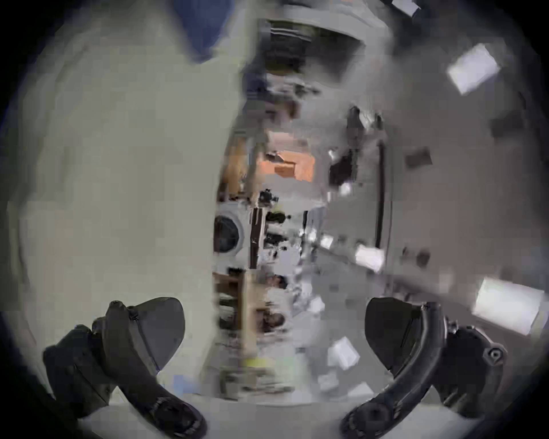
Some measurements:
A string stretched from pixel (262, 298) to pixel (332, 209) would measure 7.66 m.
The distance between the lens and pixel (166, 204) is 0.47 m.
The vector from pixel (166, 204) to pixel (332, 172) has a length of 6.55 m.
